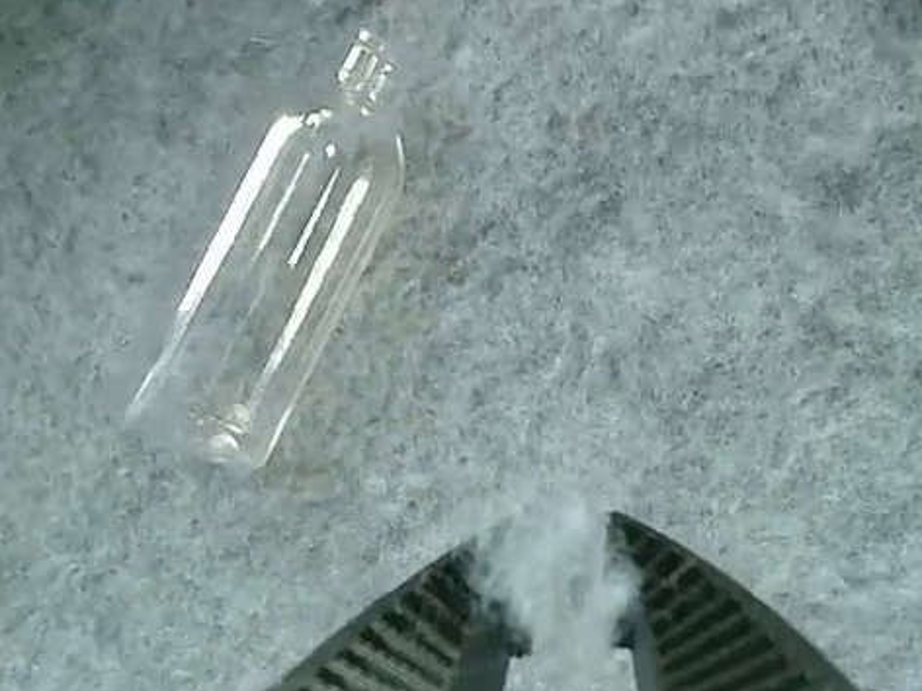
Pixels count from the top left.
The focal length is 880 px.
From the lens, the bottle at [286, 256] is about 0.248 m away.
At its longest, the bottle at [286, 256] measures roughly 0.123 m.
